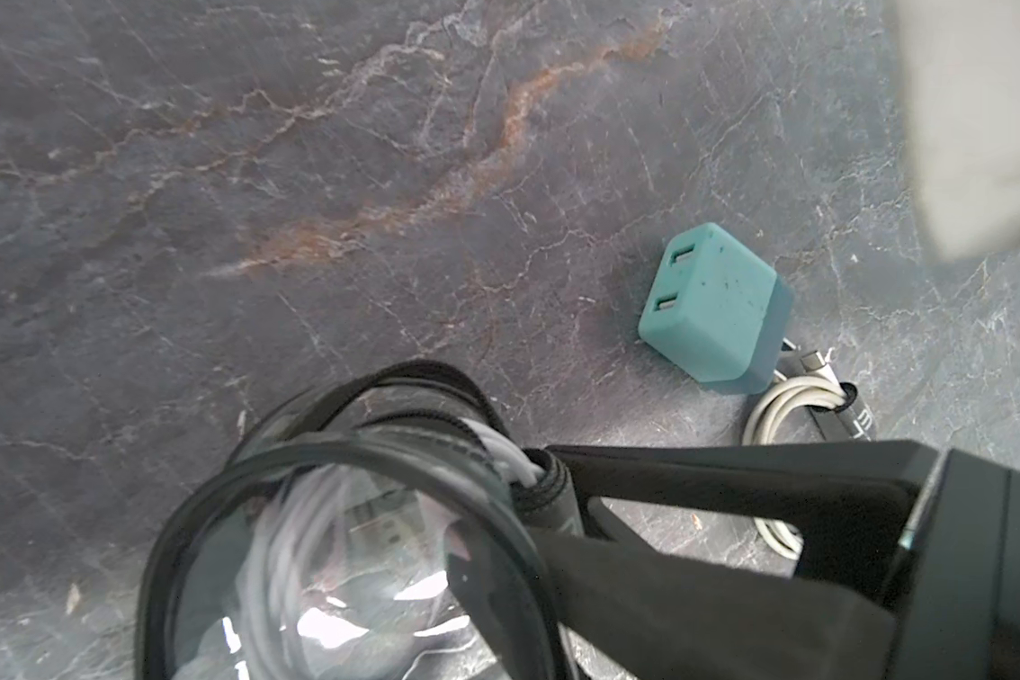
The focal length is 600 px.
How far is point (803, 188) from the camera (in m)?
0.263
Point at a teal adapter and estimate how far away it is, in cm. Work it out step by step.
Pixel: (716, 313)
Endpoints: (659, 266), (776, 356)
Apparent size = sqrt((776 - 659)**2 + (356 - 266)**2) = 148 px
True size ~ 5.1 cm
Depth = focal length * true size / apparent size = 600 * 5.1 / 148 = 20.7 cm
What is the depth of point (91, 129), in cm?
13.7
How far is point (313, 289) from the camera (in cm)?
16.1
